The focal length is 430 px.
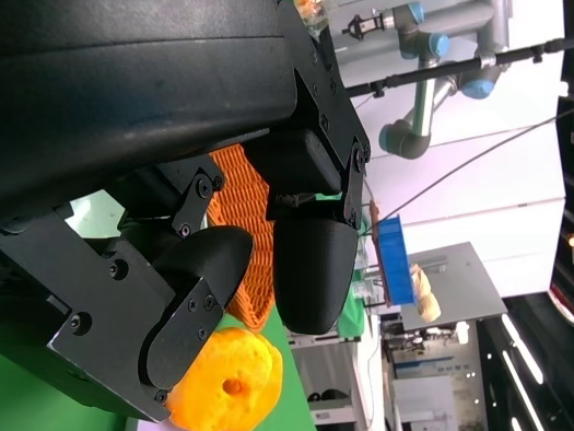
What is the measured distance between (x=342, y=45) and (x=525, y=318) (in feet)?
16.064

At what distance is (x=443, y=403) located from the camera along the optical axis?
5397 mm

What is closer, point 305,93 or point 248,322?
point 305,93

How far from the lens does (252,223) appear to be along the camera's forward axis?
56.3 cm

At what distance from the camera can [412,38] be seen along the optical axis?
57.34 inches

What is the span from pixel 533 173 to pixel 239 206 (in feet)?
6.507

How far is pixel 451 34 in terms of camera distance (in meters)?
1.602

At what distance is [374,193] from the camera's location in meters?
2.197

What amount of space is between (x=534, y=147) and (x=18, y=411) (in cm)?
226.2

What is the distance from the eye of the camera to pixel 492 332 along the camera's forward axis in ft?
16.892

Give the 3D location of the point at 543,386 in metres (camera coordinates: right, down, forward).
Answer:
(3.211, 2.137, 5.051)

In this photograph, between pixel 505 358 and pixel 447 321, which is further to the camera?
pixel 505 358

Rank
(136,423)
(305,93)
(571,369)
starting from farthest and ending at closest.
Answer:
(571,369) → (136,423) → (305,93)

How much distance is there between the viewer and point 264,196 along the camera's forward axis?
556 mm

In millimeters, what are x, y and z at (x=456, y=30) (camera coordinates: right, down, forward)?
(635, -694, 1590)

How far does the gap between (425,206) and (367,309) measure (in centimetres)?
106.8

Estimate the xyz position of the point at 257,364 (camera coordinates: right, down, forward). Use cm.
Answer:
(-2.9, 14.8, 41.9)

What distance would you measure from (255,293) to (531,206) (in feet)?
6.810

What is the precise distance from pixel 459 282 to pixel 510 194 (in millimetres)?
808

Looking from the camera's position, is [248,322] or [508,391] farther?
[508,391]

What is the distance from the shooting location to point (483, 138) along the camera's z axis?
2.069 meters

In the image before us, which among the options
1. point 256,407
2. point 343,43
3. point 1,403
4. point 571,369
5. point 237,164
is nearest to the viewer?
point 1,403

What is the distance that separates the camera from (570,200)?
4.543m
